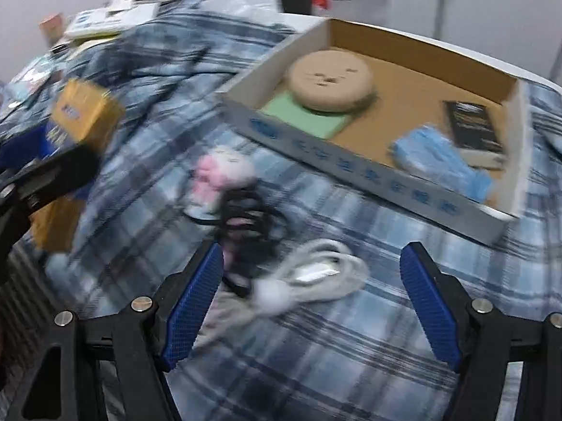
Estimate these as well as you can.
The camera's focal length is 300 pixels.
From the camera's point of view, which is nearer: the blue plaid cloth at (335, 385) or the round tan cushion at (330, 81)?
the blue plaid cloth
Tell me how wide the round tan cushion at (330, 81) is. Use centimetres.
8.1 centimeters
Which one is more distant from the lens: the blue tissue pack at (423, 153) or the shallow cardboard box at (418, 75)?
the shallow cardboard box
